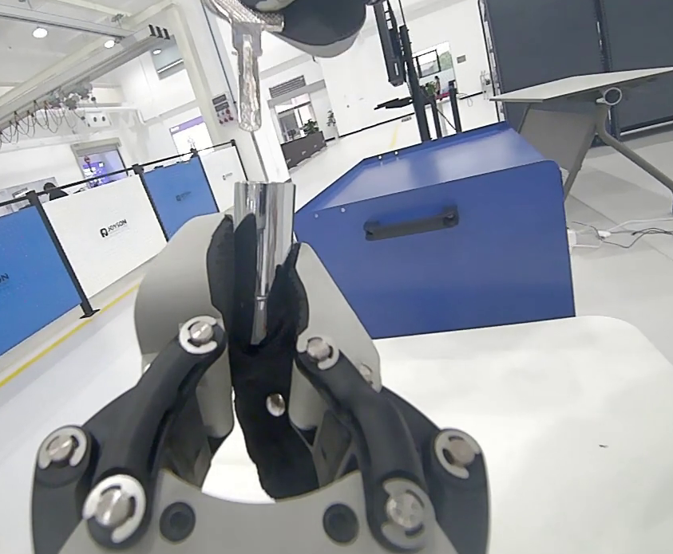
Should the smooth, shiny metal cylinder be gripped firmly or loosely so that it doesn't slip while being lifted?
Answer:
Firmly
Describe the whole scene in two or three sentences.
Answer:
A grey and black gripper holds a shiny metal cylinder upright, with another metal piece just above it. Behind it, a blue box sits on a white surface. The background is a bright indoor space with blue and white barrier panels on the left and a table on the right.
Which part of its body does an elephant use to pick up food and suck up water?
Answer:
Its trunk
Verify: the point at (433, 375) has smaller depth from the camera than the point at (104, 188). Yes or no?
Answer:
yes
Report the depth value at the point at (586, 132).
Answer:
2.10 metres
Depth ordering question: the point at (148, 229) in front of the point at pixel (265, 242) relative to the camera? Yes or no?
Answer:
no
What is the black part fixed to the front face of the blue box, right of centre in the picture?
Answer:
Handle
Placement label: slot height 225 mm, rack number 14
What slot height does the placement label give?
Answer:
The label gives a slot height of 225 mm.
